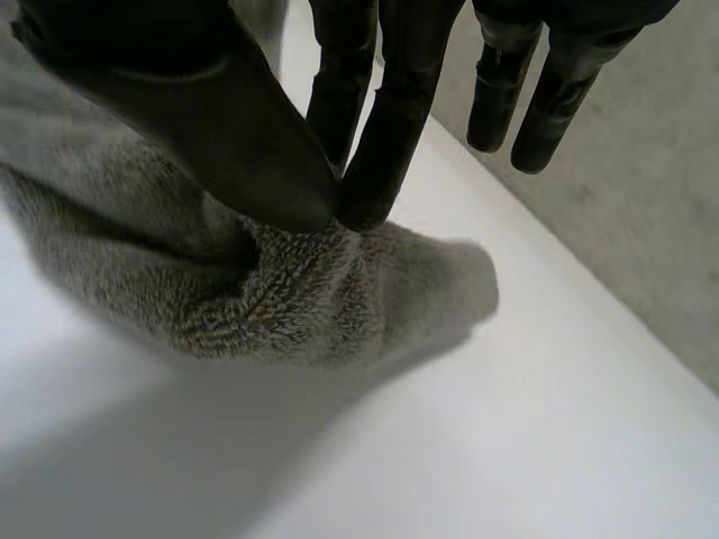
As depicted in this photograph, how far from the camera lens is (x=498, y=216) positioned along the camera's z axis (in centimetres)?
60.0

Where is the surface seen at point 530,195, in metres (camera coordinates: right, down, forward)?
(0.279, -0.111, 0.702)

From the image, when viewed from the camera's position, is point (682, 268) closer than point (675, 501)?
No

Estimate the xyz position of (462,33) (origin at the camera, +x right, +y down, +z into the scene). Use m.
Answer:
(0.174, -0.380, 0.717)

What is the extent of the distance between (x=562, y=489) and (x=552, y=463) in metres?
0.019

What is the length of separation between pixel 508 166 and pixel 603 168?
0.138 m

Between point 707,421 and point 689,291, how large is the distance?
175 millimetres

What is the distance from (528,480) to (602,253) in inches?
17.38

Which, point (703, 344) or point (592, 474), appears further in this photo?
point (703, 344)

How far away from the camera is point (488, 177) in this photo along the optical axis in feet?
2.285

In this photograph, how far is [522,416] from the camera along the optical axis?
37.1cm

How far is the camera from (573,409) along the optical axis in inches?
16.07

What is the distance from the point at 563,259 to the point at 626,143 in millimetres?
186

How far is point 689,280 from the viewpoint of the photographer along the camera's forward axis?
0.603 meters

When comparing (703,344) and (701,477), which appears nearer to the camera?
(701,477)

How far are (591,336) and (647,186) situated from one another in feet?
0.847

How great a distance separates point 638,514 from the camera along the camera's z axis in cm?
36.8

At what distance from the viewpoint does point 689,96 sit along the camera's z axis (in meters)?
0.570

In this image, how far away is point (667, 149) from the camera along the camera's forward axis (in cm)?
59.2

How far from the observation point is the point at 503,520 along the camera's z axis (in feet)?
0.995

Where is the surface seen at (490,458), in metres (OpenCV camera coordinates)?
(0.100, 0.144, 0.328)
